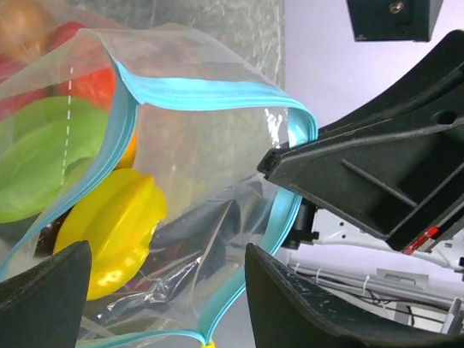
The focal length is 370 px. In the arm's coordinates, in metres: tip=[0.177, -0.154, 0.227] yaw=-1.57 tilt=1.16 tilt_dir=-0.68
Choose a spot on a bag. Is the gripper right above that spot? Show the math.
Bag: pixel (61, 156)
Going straight down, the gripper lands at: (18, 225)
Offset right in the image ≈ 0.012 m
Offset up in the image ≈ 0.040 m
Image right, in the arm's axes = (cos(yaw), sin(yaw)) = (cos(-1.57), sin(-1.57)) = (0.001, -1.000)
Image up, in the arm's axes = (-sin(yaw), cos(yaw)) = (1.000, 0.001)
Move = offset right * image right + offset up * image up = 0.012 * (0.001, -1.000) + 0.040 * (1.000, 0.001) = (0.040, -0.012) m
New position = tip + move = (0.177, -0.154) + (0.040, -0.012) = (0.217, -0.166) m
Distance to move = sqrt(0.040^2 + (-0.012)^2) = 0.042 m
Lined up (within 0.02 m)? 0.042 >= 0.02, so no
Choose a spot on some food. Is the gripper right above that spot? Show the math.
Food: pixel (13, 25)
Going straight down, the gripper lands at: (18, 225)
Offset right in the image ≈ 0.030 m
Offset up in the image ≈ 0.131 m
Image right, in the arm's axes = (cos(yaw), sin(yaw)) = (cos(-1.57), sin(-1.57)) = (0.001, -1.000)
Image up, in the arm's axes = (-sin(yaw), cos(yaw)) = (1.000, 0.001)
Move = offset right * image right + offset up * image up = 0.030 * (0.001, -1.000) + 0.131 * (1.000, 0.001) = (0.131, -0.030) m
New position = tip + move = (0.177, -0.154) + (0.131, -0.030) = (0.308, -0.184) m
Distance to move = sqrt(0.131^2 + (-0.030)^2) = 0.134 m
Lined up (within 0.02 m)? 0.134 >= 0.02, so no
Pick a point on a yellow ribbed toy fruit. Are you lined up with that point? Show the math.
Yellow ribbed toy fruit: pixel (114, 220)
Going straight down, the gripper lands at: (18, 225)
Offset right in the image ≈ 0.046 m
Offset up in the image ≈ 0.001 m
Image right, in the arm's axes = (cos(yaw), sin(yaw)) = (cos(-1.57), sin(-1.57)) = (0.001, -1.000)
Image up, in the arm's axes = (-sin(yaw), cos(yaw)) = (1.000, 0.001)
Move = offset right * image right + offset up * image up = 0.046 * (0.001, -1.000) + 0.001 * (1.000, 0.001) = (0.001, -0.046) m
New position = tip + move = (0.177, -0.154) + (0.001, -0.046) = (0.178, -0.200) m
Distance to move = sqrt(0.001^2 + (-0.046)^2) = 0.046 m
Lined up (within 0.02 m)? 0.046 >= 0.02, so no
